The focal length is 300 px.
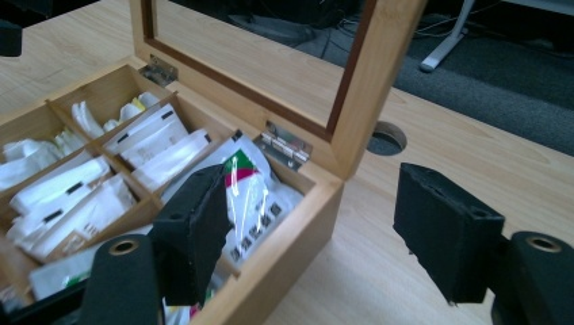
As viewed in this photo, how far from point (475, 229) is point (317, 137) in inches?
4.70

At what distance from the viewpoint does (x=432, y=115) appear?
1.052 ft

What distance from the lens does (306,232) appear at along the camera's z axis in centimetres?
16.4

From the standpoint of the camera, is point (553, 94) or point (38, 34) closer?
point (38, 34)

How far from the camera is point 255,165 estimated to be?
195 millimetres

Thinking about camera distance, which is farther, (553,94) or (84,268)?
(553,94)

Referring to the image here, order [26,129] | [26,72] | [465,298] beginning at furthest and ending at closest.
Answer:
[26,72] → [26,129] → [465,298]

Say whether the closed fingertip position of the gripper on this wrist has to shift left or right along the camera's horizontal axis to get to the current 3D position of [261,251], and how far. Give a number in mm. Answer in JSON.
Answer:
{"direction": "left", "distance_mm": 21}

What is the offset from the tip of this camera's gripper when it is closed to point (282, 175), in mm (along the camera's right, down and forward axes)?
(-12, 2, 80)

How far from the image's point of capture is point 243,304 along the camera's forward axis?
0.450 feet

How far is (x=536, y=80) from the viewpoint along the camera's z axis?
1436 mm

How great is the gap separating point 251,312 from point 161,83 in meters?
0.189

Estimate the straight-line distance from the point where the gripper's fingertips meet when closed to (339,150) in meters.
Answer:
0.066

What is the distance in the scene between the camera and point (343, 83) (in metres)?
0.157

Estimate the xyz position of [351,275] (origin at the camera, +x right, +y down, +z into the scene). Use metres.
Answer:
(0.047, 0.082, 0.213)

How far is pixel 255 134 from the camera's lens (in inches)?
7.85

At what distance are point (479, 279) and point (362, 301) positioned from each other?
0.148 meters

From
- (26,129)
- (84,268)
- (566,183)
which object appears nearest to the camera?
(84,268)

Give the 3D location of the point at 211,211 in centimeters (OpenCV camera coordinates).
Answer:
(-2.0, 1.3, 8.0)

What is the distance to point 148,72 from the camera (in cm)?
25.2

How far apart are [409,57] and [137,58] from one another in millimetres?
1606

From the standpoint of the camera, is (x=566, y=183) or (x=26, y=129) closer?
(x=26, y=129)

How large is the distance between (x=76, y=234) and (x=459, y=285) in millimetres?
197

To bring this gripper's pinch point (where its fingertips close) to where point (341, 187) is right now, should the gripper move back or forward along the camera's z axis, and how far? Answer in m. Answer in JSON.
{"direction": "forward", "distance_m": 0.064}

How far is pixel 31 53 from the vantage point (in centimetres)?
40.9

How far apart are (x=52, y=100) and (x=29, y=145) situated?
0.041 meters

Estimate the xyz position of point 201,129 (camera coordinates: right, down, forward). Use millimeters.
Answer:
(-69, -27, 238)
